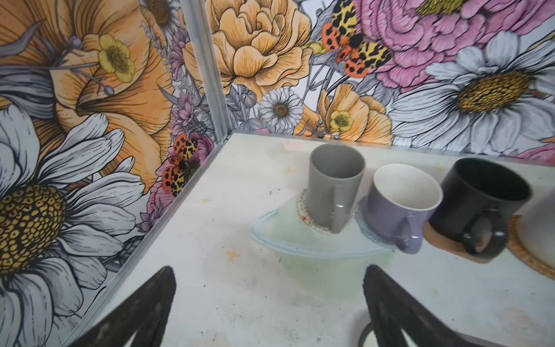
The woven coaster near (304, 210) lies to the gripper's right.
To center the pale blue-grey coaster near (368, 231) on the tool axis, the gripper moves 17.0 cm right and 15.3 cm down.
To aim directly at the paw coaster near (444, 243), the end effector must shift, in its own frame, down.
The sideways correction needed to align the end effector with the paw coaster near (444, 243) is 28.0 cm right.
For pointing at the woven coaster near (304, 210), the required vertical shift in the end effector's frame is down.
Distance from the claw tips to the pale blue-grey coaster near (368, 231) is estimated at 29.6 cm.
